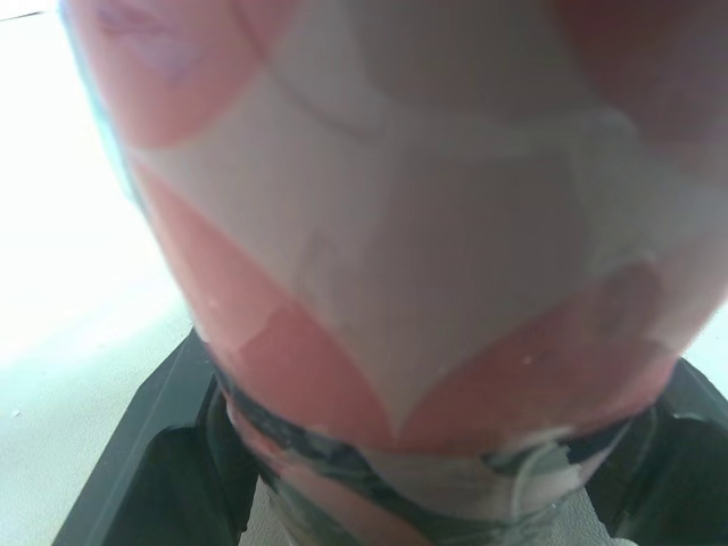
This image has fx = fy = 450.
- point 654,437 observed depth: 0.060 m.
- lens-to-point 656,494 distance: 0.062 m.
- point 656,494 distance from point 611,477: 0.006 m.
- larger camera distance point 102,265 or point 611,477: Point 102,265.
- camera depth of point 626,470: 0.063 m.
